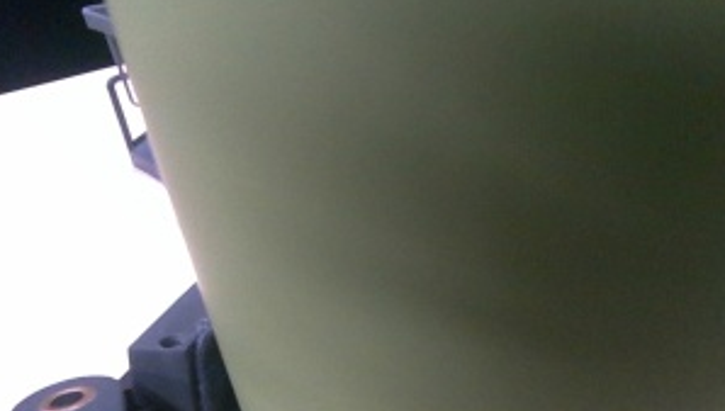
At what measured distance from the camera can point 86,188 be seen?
373mm

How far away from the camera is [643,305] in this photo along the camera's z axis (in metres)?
0.041

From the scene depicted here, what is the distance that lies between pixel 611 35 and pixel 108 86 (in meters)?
0.384

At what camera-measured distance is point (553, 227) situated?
3.9 centimetres

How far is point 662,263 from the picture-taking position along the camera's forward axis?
0.039 metres

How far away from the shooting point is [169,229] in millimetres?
323

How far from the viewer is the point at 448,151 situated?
38 millimetres

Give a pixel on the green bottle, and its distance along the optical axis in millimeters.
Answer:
(516, 224), 40 millimeters

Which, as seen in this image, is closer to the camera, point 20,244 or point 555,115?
point 555,115

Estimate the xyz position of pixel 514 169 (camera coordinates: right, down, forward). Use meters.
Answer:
(0.011, -0.003, 0.038)

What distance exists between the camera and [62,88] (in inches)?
21.61

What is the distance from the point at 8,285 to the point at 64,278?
2.7 cm

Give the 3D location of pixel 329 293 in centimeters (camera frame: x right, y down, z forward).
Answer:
(-0.3, 0.8, 4.9)

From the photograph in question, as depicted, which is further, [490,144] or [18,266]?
[18,266]

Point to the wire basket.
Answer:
(135, 117)

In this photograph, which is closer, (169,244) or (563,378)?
(563,378)

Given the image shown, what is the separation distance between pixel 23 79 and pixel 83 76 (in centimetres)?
10.9

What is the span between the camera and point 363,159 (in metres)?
0.041

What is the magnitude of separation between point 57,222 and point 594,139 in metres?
0.363
